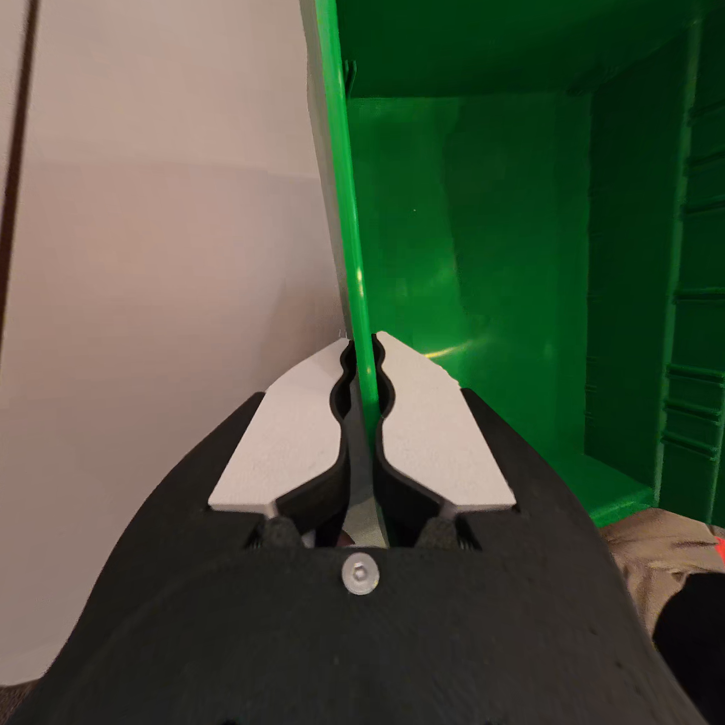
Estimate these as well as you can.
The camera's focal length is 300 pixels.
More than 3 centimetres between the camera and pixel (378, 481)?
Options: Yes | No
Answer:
Yes
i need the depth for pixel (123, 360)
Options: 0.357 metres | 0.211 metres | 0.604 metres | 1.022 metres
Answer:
0.211 metres
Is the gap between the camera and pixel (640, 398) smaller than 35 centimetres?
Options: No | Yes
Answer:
Yes
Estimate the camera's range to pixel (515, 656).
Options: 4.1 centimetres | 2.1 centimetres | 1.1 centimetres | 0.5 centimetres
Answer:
4.1 centimetres
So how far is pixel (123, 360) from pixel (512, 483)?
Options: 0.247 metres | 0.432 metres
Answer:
0.247 metres
